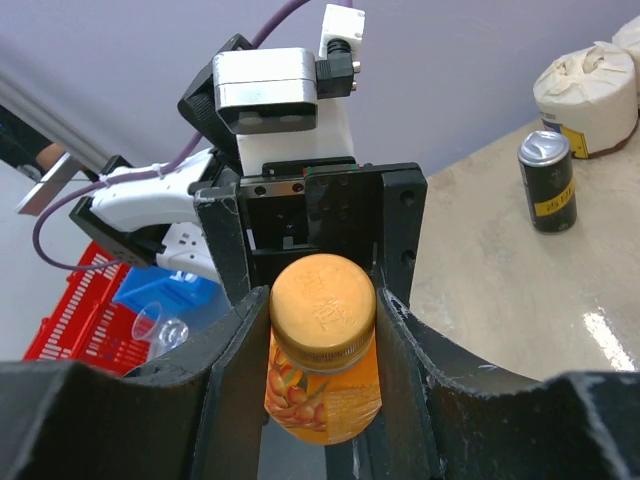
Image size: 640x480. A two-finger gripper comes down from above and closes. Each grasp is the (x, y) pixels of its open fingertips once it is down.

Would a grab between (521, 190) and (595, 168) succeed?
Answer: No

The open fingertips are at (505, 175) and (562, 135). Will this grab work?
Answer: Yes

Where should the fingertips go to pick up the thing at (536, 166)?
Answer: [[512, 174], [583, 153]]

